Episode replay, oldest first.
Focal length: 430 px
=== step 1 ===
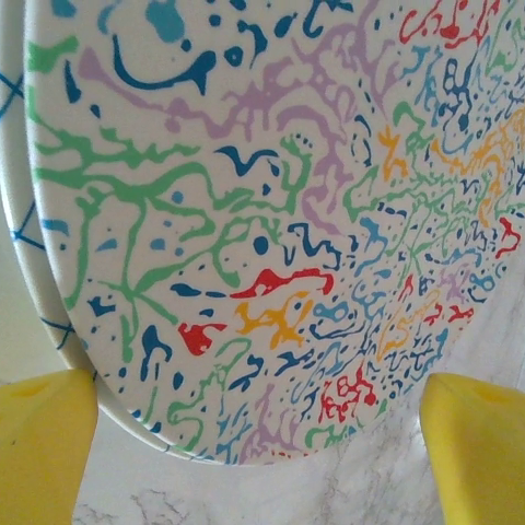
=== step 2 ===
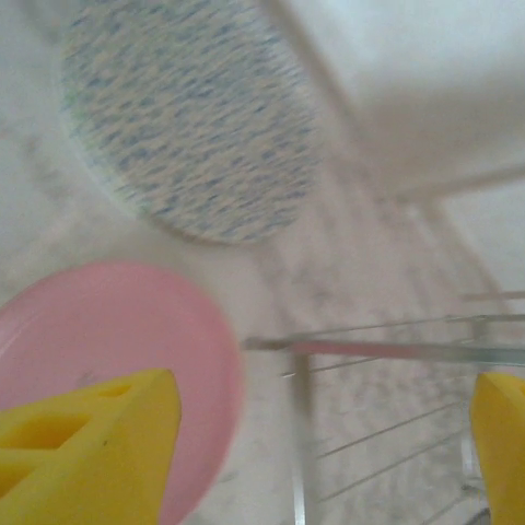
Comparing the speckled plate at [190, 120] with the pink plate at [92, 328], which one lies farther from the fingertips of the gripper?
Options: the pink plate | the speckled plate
the speckled plate
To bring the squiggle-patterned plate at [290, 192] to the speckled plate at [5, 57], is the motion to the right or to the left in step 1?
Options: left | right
left
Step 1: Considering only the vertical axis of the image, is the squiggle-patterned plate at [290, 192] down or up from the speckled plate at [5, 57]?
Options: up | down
down
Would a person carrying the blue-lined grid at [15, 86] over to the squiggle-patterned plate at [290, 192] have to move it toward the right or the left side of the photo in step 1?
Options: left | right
right
